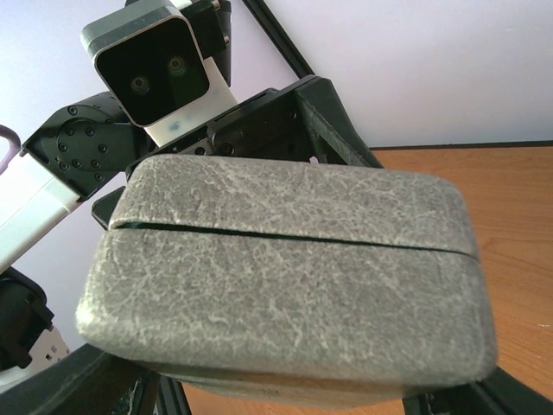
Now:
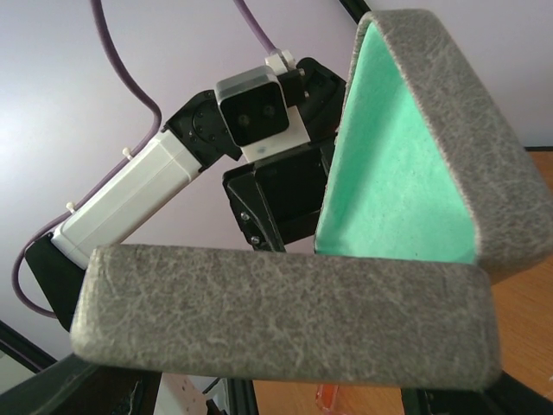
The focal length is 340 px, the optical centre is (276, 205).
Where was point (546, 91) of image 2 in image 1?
[417, 97]
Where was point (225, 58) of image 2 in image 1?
hidden
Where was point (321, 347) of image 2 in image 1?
moved
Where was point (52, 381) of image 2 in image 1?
on the gripper
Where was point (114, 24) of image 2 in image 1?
out of view
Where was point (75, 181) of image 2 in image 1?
out of view
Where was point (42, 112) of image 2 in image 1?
out of view
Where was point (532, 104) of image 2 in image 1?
[408, 107]
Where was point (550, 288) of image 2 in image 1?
hidden
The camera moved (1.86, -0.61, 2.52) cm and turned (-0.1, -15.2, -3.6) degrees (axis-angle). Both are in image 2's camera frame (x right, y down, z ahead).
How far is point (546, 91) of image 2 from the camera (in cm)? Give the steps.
In image 1: (417, 97)
Lens distortion: small
With the camera's turn undone = (417, 97) rotated by (0.1, 15.2, 3.6) degrees = (547, 92)
Disparity in x = 547 - 546 = 1 px, too small to triangulate
Depth: about 54.9 cm
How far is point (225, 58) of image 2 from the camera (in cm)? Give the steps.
In image 1: hidden, so can't triangulate
Depth: about 70.6 cm
